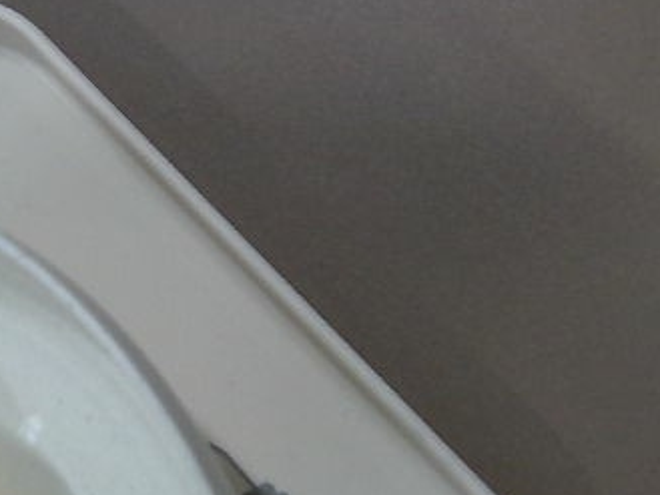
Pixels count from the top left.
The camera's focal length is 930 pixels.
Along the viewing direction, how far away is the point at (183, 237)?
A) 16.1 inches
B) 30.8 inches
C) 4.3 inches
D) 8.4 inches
D) 8.4 inches
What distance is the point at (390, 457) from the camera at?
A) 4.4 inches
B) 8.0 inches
B) 8.0 inches
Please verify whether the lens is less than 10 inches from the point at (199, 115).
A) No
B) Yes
B) Yes
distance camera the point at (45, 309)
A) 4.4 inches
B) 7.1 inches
B) 7.1 inches
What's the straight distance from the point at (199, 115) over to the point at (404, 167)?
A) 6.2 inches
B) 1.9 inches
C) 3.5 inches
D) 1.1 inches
B) 1.9 inches
